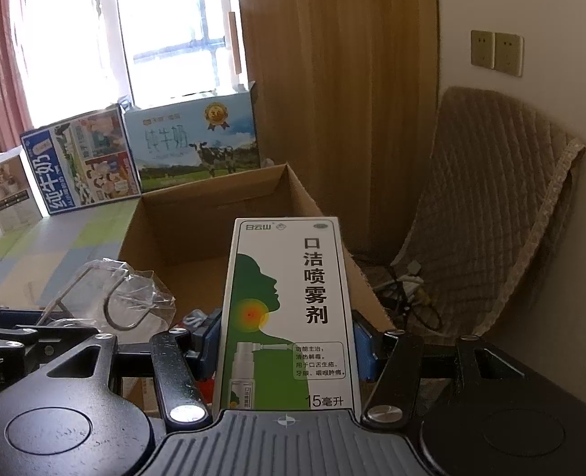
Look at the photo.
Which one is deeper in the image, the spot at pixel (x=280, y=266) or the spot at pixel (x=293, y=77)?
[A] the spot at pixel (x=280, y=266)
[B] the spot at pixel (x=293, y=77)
B
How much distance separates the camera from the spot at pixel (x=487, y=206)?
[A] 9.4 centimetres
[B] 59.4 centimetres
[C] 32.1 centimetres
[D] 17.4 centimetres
B
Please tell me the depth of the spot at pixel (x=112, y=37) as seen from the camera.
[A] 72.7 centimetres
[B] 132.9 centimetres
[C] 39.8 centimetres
B
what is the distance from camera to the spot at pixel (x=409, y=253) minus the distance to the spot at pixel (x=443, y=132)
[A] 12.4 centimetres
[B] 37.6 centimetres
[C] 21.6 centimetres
C
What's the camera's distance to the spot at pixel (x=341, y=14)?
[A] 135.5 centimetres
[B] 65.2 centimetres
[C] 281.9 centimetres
B
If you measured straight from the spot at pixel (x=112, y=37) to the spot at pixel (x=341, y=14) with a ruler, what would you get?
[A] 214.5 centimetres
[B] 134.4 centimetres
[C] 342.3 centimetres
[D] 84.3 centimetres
B
